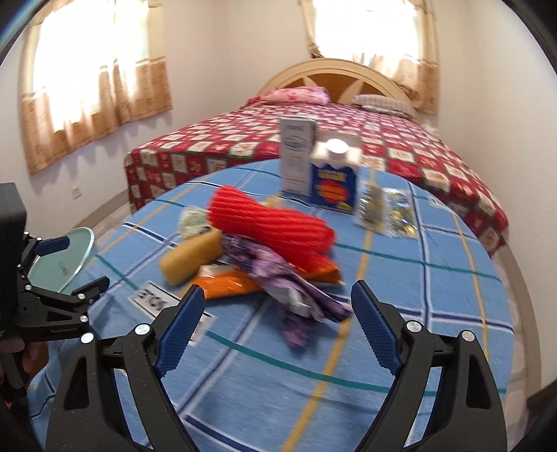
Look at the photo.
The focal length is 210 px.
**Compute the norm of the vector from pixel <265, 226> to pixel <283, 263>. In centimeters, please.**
roughly 3.6 centimeters

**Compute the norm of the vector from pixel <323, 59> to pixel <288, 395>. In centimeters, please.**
roughly 267.7 centimeters

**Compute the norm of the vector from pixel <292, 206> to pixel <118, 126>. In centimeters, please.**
roughly 187.4 centimeters

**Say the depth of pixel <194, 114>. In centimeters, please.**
roughly 220.3 centimeters

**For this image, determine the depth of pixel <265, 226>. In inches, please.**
roughly 7.2 inches

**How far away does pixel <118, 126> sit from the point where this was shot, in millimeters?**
roughly 1316 millimeters

